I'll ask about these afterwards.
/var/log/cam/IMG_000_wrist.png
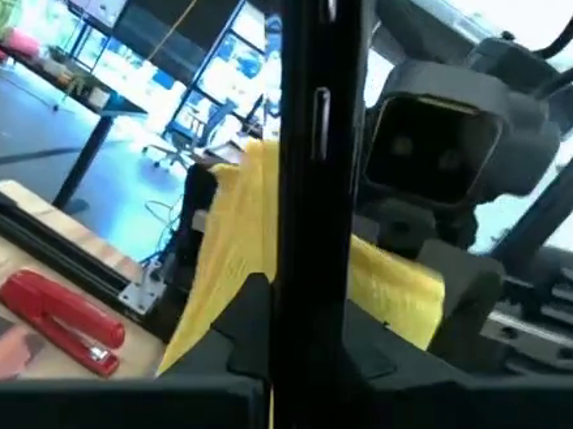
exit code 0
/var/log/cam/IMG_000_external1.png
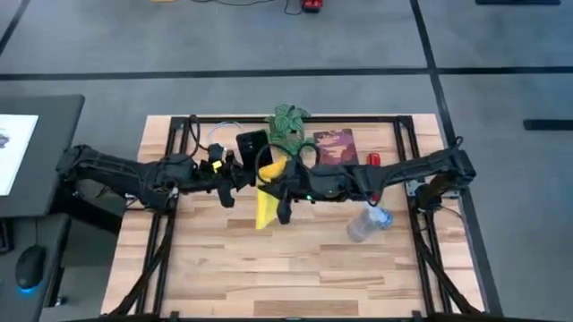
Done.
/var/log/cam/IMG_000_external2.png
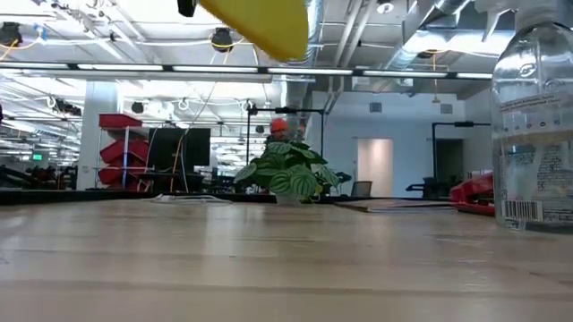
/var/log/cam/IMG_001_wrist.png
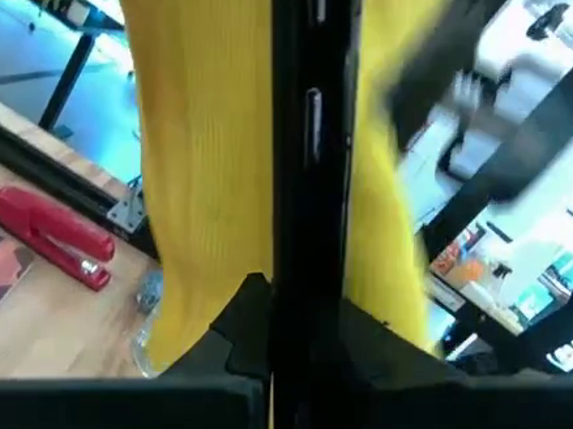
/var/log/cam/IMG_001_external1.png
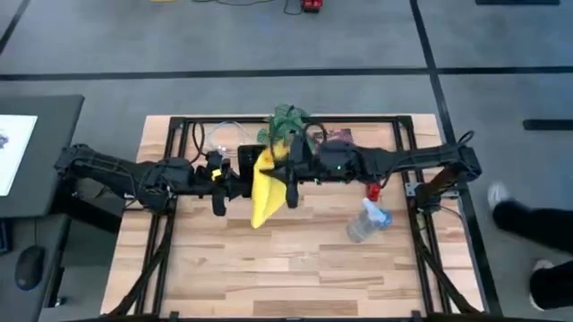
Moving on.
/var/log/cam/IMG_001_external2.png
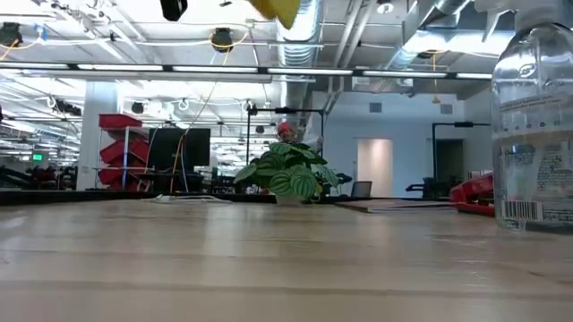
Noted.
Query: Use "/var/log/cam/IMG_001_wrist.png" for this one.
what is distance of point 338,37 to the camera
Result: The camera is 0.08m from point 338,37.
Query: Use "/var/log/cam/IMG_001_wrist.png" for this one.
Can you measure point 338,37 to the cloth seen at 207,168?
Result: Roughly 0.06m.
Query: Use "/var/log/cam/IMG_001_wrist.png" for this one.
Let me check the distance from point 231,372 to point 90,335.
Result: About 0.52m.
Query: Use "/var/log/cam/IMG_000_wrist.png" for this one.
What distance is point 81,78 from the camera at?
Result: Roughly 2.41m from the viewpoint.
